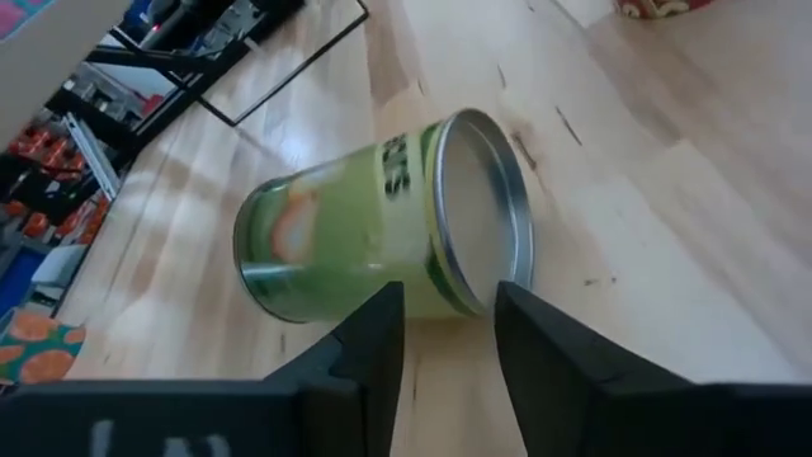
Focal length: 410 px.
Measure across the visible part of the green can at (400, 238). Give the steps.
Actual size ≈ 11.9 cm
Edges: (250, 295), (526, 192)
Size in pixels = √((526 − 250)² + (295 − 192)²) = 295 px
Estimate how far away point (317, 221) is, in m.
0.14
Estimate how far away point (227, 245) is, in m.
0.32
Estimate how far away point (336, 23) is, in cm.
46.3
